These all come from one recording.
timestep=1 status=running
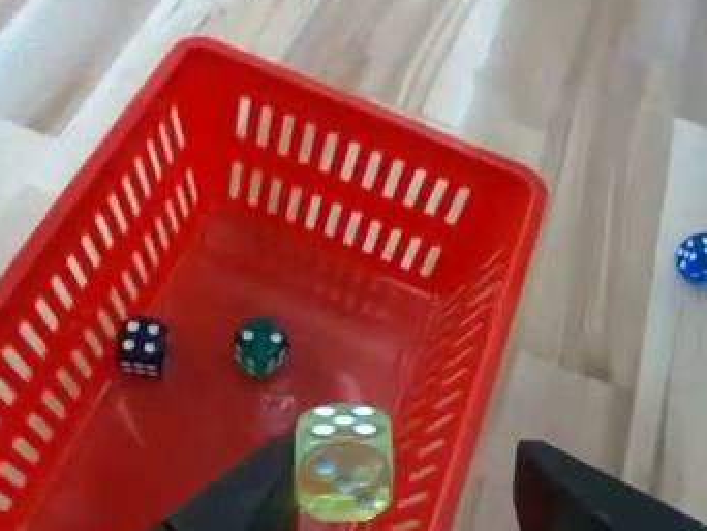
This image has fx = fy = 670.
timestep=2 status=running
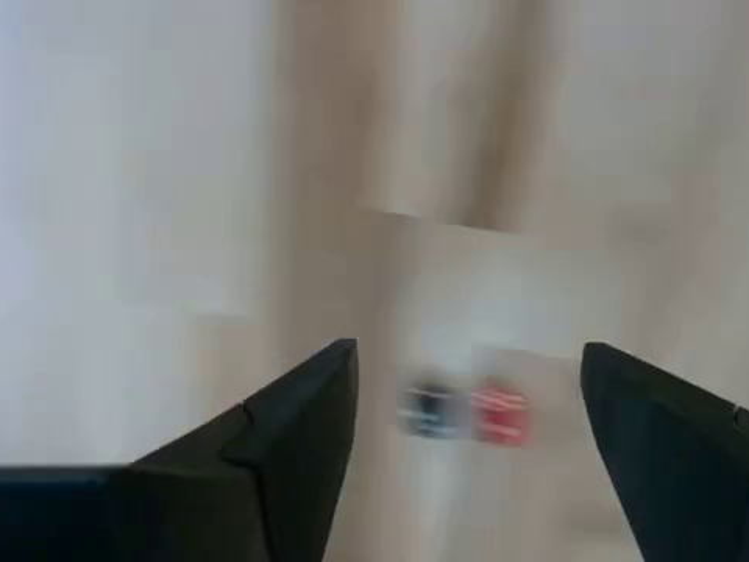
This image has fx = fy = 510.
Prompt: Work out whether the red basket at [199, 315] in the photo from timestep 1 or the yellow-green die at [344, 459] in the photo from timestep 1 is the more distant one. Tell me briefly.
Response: The red basket lies farther out.

